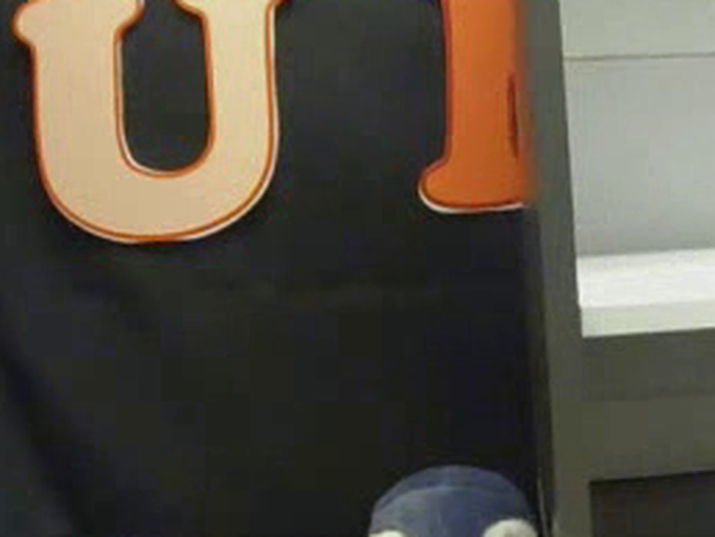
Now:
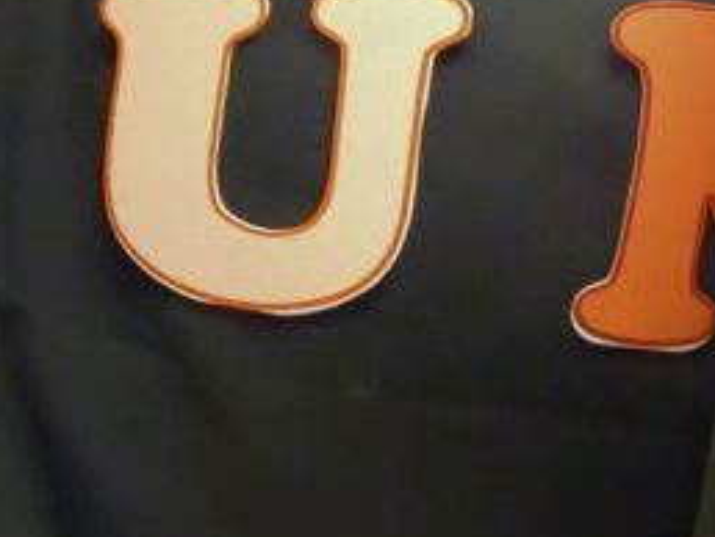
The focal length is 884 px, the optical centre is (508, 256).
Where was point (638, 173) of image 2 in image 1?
[452, 69]
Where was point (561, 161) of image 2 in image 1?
[389, 73]
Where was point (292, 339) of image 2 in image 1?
[205, 260]
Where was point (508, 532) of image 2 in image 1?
[411, 396]
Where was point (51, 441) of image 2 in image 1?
[31, 389]
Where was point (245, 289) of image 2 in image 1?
[160, 224]
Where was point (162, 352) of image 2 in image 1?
[106, 297]
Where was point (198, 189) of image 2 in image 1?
[111, 153]
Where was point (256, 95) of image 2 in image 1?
[143, 69]
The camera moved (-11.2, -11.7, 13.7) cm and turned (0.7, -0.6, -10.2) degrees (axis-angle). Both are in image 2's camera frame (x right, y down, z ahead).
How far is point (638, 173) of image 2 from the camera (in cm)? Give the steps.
In image 1: (452, 69)
Lens distortion: too large to triangulate
Estimated depth ≈ 67.2 cm
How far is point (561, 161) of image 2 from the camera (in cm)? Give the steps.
In image 1: (389, 73)
Lens distortion: too large to triangulate
Estimated depth ≈ 68.5 cm
